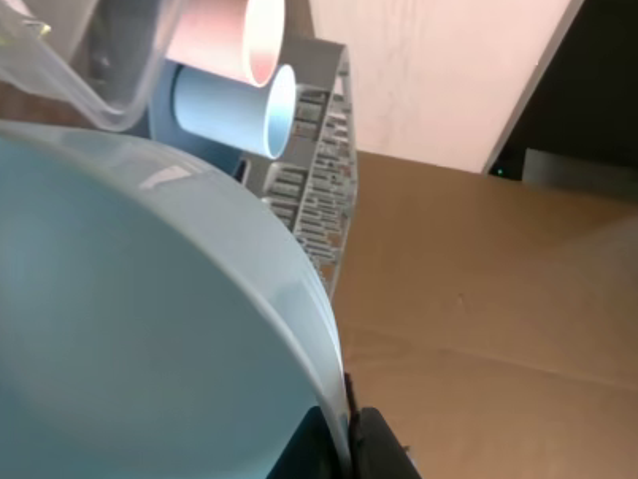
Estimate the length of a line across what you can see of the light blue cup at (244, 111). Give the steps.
True size ~ 10.2 cm
Edge pixels: (173, 111), (294, 111)
Size in the image = 294 - 173 = 121 px
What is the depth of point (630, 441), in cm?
105.4
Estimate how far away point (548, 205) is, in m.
1.18
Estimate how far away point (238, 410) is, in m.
0.15
